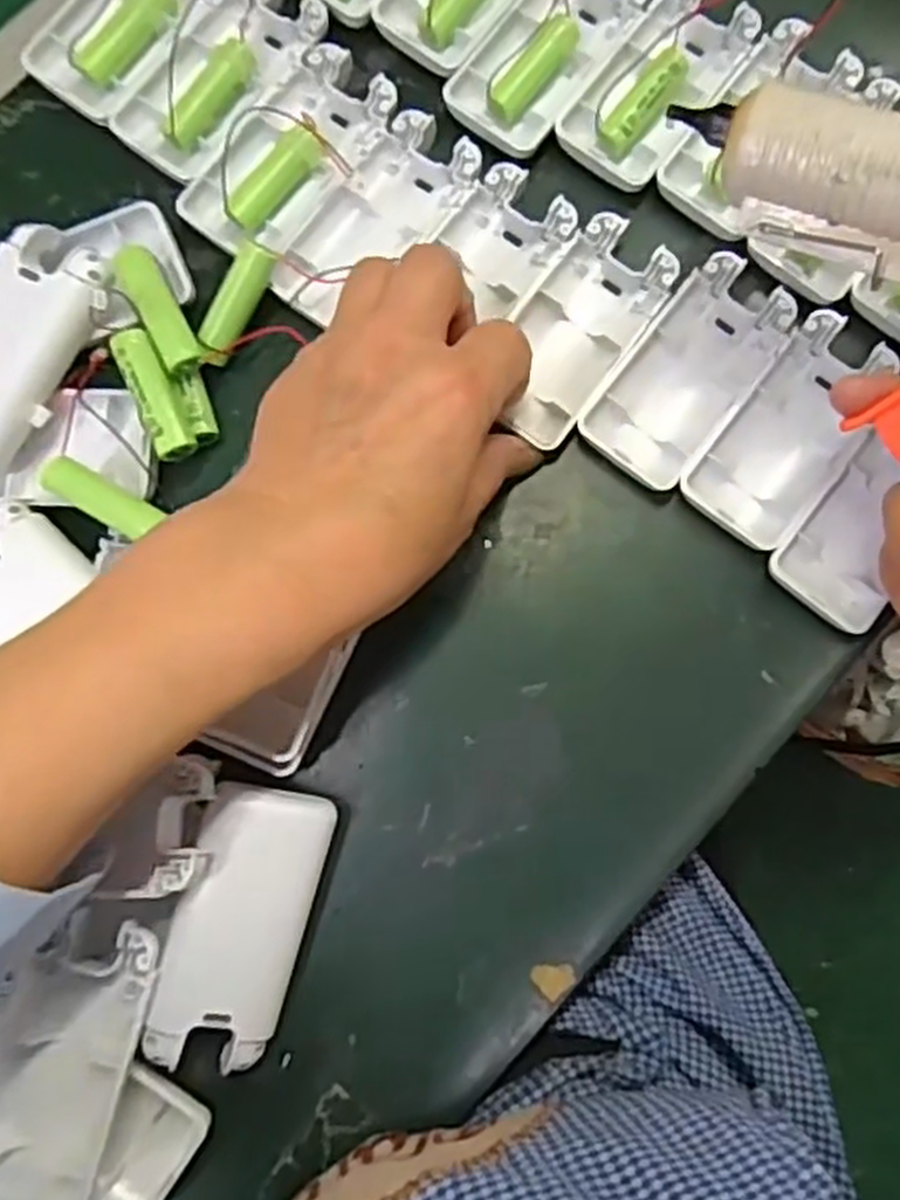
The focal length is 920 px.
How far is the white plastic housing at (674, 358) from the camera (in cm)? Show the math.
Edge pixels: (779, 290), (632, 479)
True size ~ 9.5 cm
Size in the image = sqrt((779 - 632)**2 + (479 - 290)**2) = 239 px
Distance from the camera = focal length * true size / size in the image = 920 * 9.5 / 239 = 36.6 cm
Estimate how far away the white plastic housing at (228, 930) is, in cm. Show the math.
Edge pixels: (255, 787), (169, 1072)
True size ~ 10.4 cm
Size in the image = sqrt((255 - 169)**2 + (1072 - 787)**2) = 298 px
Distance from the camera = focal length * true size / size in the image = 920 * 10.4 / 298 = 32.1 cm
